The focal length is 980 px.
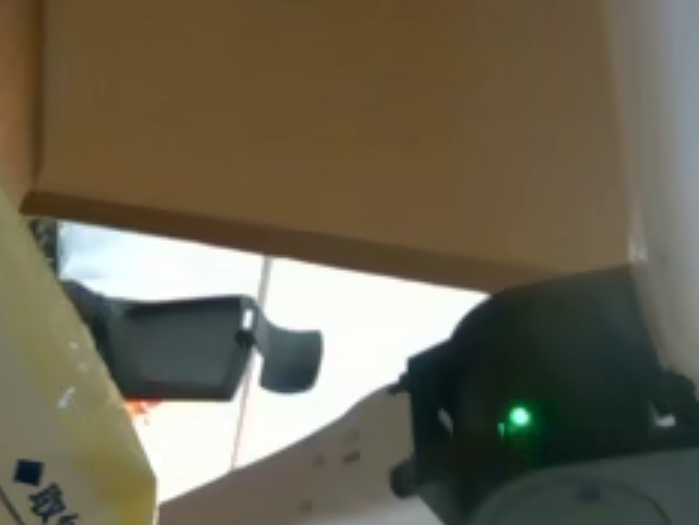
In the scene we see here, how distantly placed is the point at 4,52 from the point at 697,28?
57.0 cm

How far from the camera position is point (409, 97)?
79.5 centimetres

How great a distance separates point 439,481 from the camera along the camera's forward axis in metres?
0.314

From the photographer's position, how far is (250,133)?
0.809 metres

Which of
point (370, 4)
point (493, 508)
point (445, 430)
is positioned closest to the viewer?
point (493, 508)

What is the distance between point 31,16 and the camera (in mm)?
759

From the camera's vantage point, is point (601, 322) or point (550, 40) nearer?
point (601, 322)

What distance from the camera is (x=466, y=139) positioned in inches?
31.70

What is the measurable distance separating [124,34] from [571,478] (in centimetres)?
59.9

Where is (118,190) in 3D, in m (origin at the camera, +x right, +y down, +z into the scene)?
(-0.199, -0.063, 0.830)

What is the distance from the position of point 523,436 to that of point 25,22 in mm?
585

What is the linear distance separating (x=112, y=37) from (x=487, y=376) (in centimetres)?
55.5

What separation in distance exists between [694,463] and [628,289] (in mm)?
79

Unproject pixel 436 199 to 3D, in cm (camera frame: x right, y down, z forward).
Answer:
(6.4, -4.9, 82.6)

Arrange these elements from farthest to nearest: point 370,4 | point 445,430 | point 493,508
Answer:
point 370,4
point 445,430
point 493,508

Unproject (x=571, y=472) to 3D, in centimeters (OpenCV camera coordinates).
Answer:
(6.0, 5.9, 29.0)

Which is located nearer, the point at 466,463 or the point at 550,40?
the point at 466,463

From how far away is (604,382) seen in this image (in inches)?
12.32

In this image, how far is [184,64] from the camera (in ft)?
2.589

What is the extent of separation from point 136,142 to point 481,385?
55.1 cm

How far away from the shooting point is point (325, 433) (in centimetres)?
36.5

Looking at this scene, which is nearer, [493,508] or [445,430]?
[493,508]

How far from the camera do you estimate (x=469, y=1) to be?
2.515 ft
